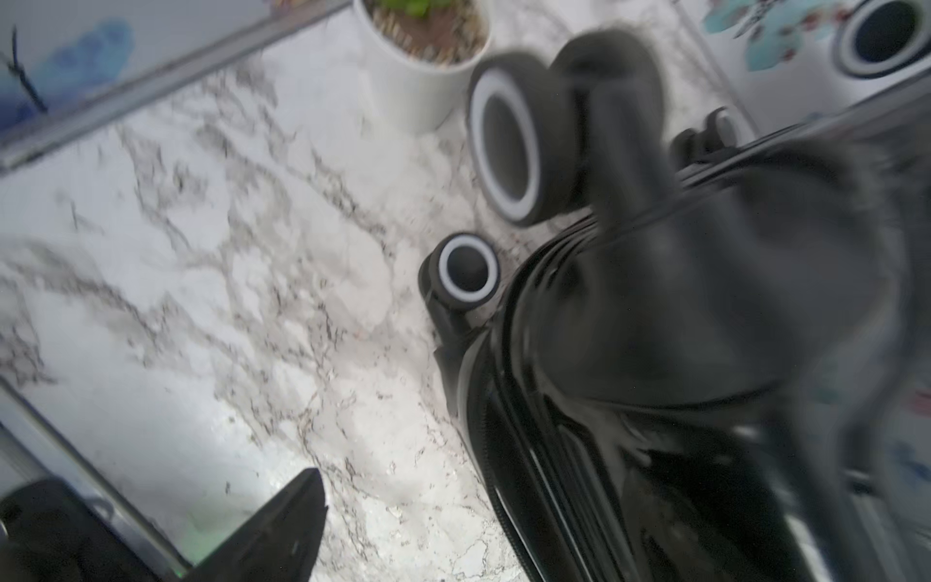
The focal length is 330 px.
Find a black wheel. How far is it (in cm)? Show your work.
Location: (463, 271)
Endpoints: (448, 236), (477, 306)
Size in the image = √((477 - 448)² + (306 - 236)²) = 76 px
True size ≈ 4.9 cm
Depth = focal length × true size / size in the image = 330 × 4.9 / 76 = 21.3 cm
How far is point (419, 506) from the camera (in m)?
0.251
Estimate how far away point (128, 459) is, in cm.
20.6
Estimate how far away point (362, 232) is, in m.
0.263
